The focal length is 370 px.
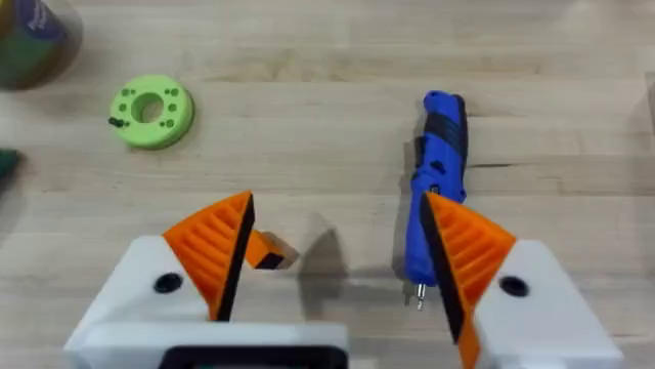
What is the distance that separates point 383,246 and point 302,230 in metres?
0.087

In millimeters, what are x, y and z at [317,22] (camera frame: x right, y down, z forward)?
(-17, -194, 463)

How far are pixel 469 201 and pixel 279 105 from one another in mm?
238

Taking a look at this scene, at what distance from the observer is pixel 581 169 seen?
1.322 ft

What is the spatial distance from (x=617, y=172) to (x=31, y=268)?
2.089ft

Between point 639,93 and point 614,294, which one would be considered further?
point 639,93

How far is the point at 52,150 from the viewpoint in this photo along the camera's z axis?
0.434m

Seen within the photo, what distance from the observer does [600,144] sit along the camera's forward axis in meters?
0.409

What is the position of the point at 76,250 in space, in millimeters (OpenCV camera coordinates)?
(-276, 77, 403)

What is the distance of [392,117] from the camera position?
0.427 metres

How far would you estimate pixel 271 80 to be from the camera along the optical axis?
44.5 cm

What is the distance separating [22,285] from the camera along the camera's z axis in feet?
1.300

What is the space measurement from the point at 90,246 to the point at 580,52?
1.955ft

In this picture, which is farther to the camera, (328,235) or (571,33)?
(571,33)

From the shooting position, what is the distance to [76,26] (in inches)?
18.77

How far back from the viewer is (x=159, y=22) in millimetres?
473

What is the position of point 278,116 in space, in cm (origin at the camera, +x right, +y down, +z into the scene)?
(-6.1, -7.3, 43.3)

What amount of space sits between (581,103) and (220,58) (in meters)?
0.423

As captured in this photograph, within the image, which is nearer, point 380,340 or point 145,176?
point 380,340

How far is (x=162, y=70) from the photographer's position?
455mm

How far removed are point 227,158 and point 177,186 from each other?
0.063 m
